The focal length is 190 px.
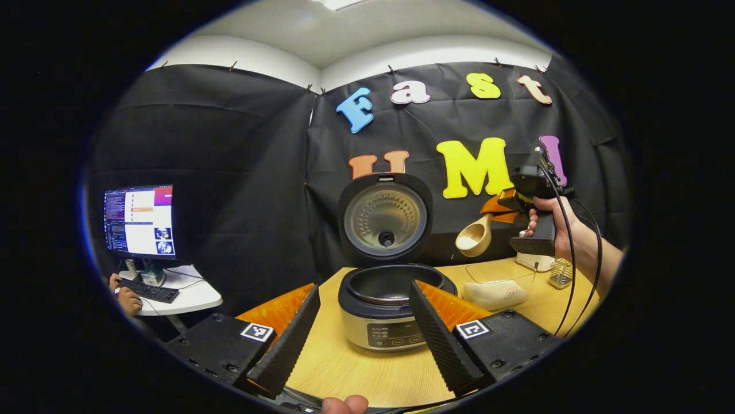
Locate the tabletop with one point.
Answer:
(367, 374)

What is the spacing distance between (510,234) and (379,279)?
2.127ft

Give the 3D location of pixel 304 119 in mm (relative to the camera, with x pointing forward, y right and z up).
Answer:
(1002, -404, 659)

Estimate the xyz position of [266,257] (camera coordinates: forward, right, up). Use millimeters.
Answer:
(802, -512, -278)

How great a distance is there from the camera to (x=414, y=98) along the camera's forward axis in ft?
2.531

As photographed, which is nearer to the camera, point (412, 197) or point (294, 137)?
point (412, 197)

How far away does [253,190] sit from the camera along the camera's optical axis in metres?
0.777

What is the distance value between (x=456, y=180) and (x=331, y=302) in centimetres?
71.6

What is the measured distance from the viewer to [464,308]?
0.288 ft

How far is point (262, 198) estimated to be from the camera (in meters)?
0.811

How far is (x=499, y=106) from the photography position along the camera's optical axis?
55.5 centimetres

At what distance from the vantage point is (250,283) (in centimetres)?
71.2

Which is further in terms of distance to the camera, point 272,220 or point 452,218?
point 272,220

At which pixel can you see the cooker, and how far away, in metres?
[386,305], 0.240 metres

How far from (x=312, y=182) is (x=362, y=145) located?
0.365 metres

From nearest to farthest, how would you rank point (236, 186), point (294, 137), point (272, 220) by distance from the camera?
point (236, 186) < point (272, 220) < point (294, 137)

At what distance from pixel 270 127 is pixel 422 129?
2.669 feet

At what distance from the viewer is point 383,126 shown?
0.871 m

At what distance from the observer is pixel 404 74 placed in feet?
2.576
